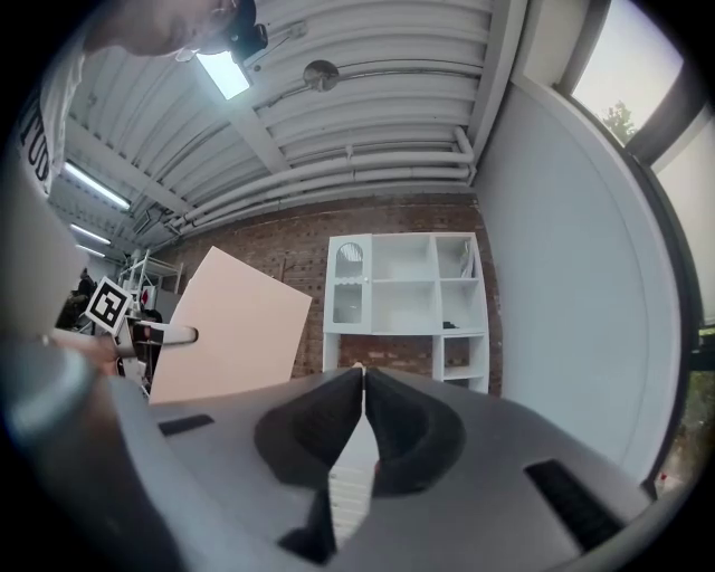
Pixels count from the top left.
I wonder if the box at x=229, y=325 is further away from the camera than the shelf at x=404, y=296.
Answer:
nope
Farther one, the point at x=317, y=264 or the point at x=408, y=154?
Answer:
the point at x=317, y=264
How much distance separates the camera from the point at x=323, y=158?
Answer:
around 59.3 inches
